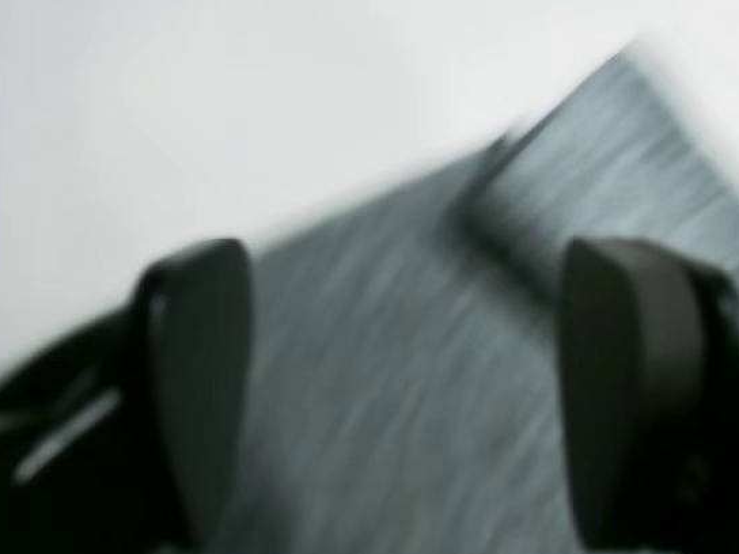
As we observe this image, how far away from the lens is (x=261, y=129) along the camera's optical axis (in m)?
0.195

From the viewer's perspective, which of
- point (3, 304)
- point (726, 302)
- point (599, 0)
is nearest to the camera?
point (726, 302)

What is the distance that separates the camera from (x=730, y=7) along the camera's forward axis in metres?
0.282

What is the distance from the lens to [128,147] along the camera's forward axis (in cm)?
18.2

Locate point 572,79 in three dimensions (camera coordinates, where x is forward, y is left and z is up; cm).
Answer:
(23.9, -6.6, 6.3)

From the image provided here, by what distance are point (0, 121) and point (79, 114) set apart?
17 mm

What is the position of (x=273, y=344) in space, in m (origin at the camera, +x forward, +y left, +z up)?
(0.173, 0.022, -0.016)

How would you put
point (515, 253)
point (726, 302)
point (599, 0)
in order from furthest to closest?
1. point (599, 0)
2. point (515, 253)
3. point (726, 302)

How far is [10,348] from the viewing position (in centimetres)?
15.6

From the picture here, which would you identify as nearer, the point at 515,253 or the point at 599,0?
the point at 515,253

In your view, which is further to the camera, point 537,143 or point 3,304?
point 537,143

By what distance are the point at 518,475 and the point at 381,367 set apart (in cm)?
4.4

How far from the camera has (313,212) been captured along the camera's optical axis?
190mm

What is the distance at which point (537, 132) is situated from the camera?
22.5 centimetres

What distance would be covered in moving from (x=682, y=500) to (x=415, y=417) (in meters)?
0.098

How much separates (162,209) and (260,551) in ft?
0.267

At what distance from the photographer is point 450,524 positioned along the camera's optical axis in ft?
0.554

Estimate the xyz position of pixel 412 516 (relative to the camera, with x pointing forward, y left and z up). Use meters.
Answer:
(0.167, -0.010, -0.056)

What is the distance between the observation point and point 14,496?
65mm

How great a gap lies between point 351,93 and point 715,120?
132 millimetres

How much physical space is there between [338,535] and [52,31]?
138mm

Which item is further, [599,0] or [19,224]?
[599,0]

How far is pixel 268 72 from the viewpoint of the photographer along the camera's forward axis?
7.97 inches
